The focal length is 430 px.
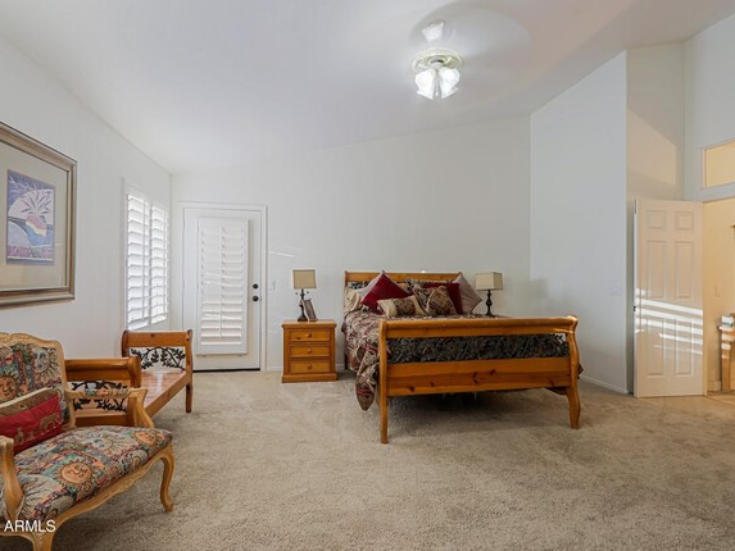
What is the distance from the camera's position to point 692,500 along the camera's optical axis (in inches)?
89.1

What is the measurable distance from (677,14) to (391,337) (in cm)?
392

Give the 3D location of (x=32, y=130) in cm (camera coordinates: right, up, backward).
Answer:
(-204, 89, -264)

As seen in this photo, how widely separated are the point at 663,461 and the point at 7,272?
4.13 meters

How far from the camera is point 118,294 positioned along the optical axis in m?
3.88

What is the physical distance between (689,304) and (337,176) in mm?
4218

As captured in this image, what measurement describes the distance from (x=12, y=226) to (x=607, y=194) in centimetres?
512

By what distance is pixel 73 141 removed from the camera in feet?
10.2

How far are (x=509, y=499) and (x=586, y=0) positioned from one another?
357 centimetres

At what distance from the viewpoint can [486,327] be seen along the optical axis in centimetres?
321

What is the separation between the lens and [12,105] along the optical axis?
2.45 meters

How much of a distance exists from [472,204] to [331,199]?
1.95m

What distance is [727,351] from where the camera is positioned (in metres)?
4.50

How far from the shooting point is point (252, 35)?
2677 mm

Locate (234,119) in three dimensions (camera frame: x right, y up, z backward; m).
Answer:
(-1.23, 1.44, -3.97)

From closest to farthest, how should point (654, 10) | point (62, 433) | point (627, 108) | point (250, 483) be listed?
point (62, 433) → point (250, 483) → point (654, 10) → point (627, 108)

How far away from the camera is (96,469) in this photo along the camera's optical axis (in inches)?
67.8

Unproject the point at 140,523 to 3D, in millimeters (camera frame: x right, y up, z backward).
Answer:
(-1090, -1193, -2068)

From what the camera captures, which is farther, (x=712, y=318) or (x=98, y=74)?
(x=712, y=318)

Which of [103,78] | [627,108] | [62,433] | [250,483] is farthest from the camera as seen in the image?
[627,108]

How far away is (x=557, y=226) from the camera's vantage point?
5.41 meters

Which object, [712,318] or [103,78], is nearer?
[103,78]

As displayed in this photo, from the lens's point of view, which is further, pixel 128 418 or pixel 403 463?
pixel 403 463
